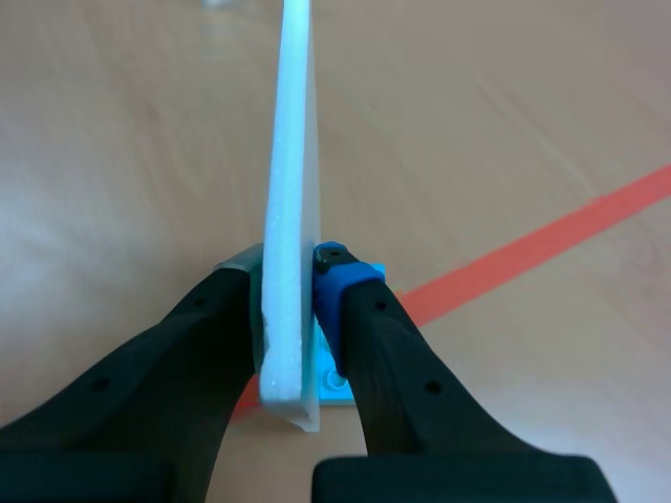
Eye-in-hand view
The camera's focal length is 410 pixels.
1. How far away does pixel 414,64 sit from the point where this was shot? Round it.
14 in.
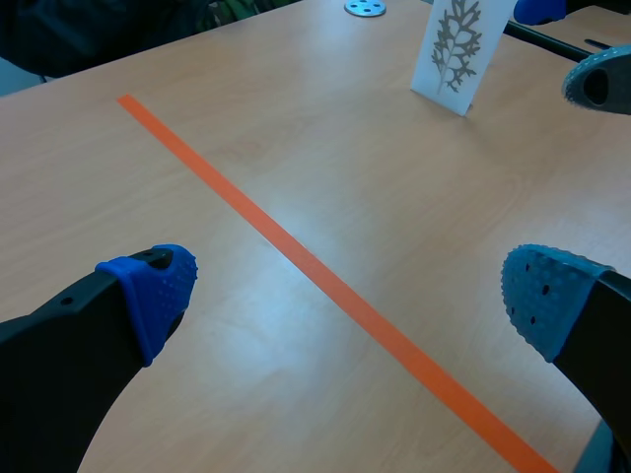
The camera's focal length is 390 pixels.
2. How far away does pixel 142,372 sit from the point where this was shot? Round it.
11 in.
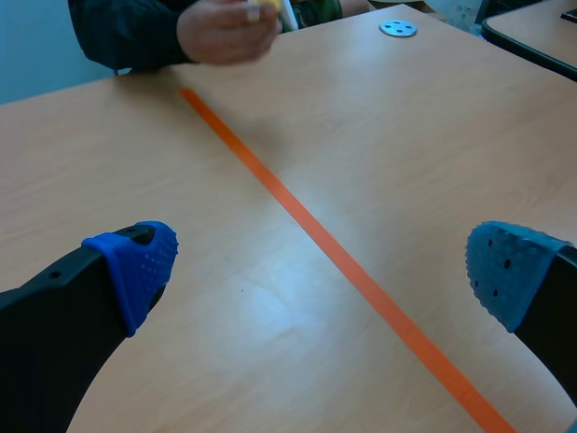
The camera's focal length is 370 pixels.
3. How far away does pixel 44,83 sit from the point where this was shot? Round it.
37 in.
